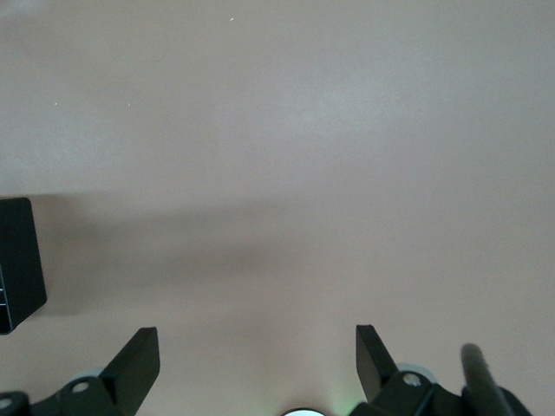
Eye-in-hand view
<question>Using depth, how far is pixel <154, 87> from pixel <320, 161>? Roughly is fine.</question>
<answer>13 inches</answer>
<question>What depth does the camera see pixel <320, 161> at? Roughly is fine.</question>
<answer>25 inches</answer>
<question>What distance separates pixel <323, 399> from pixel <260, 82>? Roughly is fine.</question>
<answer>26 inches</answer>
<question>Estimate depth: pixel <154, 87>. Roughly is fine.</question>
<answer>24 inches</answer>
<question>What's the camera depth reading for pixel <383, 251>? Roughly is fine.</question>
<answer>26 inches</answer>
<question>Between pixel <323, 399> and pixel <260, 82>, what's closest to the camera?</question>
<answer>Pixel <260, 82></answer>
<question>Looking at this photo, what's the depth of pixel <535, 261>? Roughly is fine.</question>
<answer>26 inches</answer>
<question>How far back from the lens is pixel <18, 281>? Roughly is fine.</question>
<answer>24 inches</answer>
